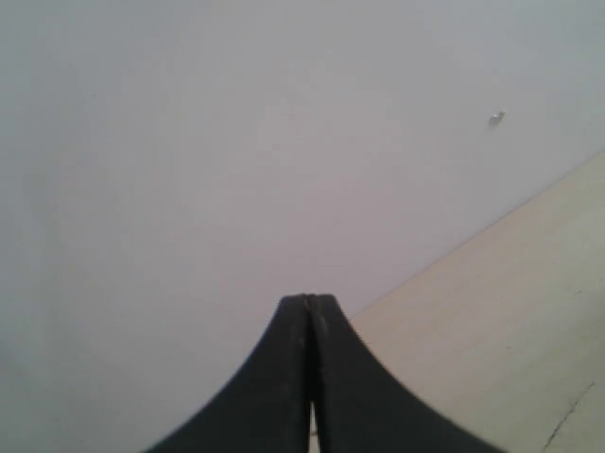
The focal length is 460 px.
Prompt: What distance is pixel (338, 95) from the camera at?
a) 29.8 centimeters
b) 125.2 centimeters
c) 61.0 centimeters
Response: c

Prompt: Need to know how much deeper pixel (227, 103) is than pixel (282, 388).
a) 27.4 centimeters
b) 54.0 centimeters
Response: b

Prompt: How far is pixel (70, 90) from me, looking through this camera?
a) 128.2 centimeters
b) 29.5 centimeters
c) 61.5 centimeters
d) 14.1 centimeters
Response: c

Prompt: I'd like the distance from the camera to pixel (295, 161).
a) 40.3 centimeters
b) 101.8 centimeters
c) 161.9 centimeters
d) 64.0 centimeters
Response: d

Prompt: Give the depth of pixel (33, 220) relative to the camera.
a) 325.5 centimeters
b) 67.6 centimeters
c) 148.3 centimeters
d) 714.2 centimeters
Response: b

